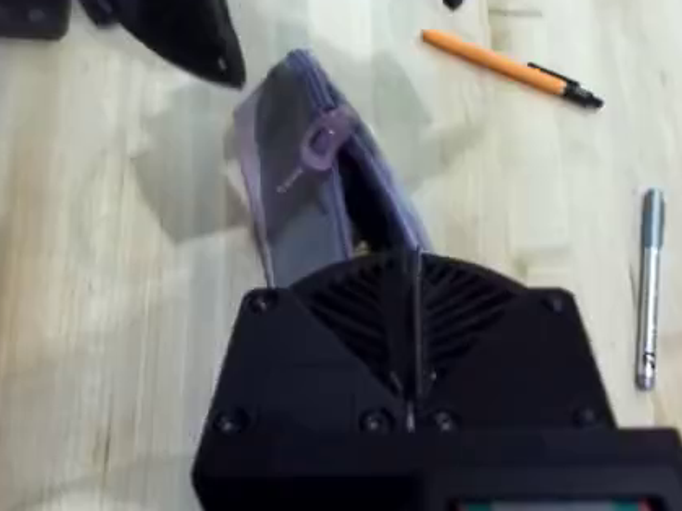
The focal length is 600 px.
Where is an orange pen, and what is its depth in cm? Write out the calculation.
Position in the image: (533, 74)
Edge pixels: (422, 31), (602, 103)
Size in pixels = √((602 - 422)² + (103 - 31)²) = 194 px
Actual size ≈ 14.6 cm
Depth = focal length × actual size / size in pixels = 600 × 14.6 / 194 = 45.2 cm
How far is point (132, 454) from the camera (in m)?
0.32
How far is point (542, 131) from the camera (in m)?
0.44
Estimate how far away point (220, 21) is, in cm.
19.9
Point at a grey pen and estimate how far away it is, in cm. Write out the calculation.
Position in the image: (651, 235)
Edge pixels: (645, 389), (654, 189)
Size in pixels = √((654 - 645)² + (389 - 189)²) = 200 px
Actual size ≈ 14.3 cm
Depth = focal length × actual size / size in pixels = 600 × 14.3 / 200 = 42.9 cm
